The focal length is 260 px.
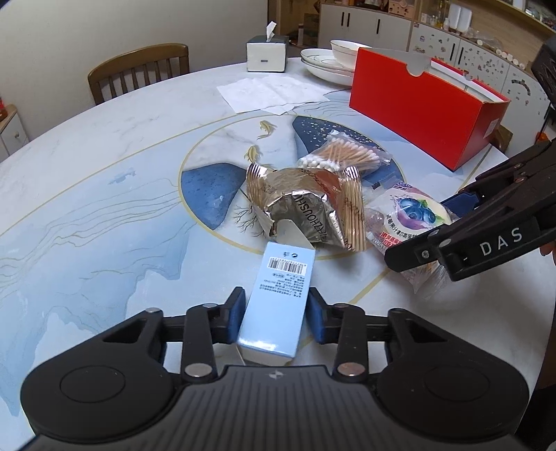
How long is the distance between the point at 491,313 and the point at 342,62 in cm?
49.8

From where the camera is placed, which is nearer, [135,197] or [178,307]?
[178,307]

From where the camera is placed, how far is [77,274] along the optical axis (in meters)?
0.174

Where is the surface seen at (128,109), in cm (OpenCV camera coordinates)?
(-27.0, -22.5, 38.7)

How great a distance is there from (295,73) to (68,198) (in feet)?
1.683

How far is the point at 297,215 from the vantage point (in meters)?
0.169

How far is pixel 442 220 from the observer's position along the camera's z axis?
15.8cm

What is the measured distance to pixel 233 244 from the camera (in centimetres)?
20.1

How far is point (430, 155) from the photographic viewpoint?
1.003 feet

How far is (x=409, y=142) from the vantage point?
1.067 feet

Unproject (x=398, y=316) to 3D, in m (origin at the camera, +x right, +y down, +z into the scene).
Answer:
(0.046, 0.032, 0.086)

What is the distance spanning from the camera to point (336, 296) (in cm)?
17.4

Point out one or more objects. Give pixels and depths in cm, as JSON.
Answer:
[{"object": "blue box", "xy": [279, 298], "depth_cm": 13.3}]

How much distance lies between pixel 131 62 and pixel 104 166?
0.906m

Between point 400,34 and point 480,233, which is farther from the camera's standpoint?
point 400,34

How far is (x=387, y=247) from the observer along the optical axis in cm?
16.4

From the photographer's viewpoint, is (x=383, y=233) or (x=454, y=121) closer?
(x=383, y=233)

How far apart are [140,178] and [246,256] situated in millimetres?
159
